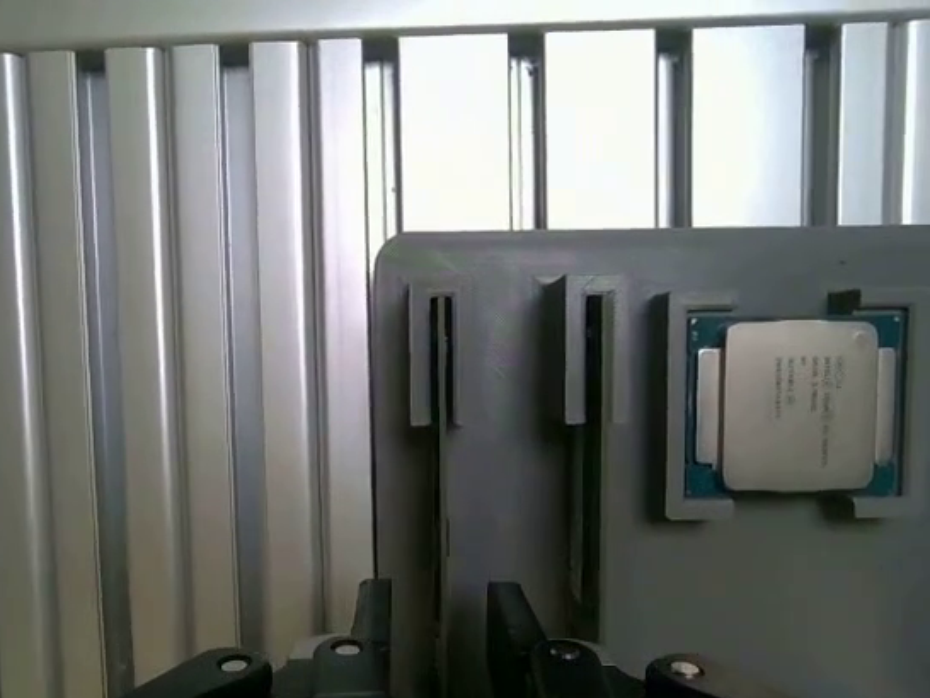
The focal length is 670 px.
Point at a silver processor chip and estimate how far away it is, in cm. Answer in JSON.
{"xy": [799, 382], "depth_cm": 16.3}
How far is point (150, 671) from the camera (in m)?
0.19
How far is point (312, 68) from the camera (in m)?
0.18
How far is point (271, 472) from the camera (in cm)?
18.9
